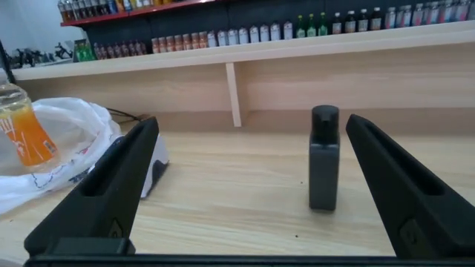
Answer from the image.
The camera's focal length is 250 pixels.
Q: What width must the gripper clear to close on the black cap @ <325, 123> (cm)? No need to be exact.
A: around 3 centimeters
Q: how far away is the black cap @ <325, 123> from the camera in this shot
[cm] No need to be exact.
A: around 28 centimeters
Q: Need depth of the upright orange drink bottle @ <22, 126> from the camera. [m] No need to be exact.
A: around 0.49 meters
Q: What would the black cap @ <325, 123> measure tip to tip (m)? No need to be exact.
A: around 0.04 meters
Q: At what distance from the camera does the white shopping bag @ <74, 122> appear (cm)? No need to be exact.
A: around 60 centimeters
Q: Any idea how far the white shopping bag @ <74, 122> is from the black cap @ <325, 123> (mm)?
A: around 598 millimeters
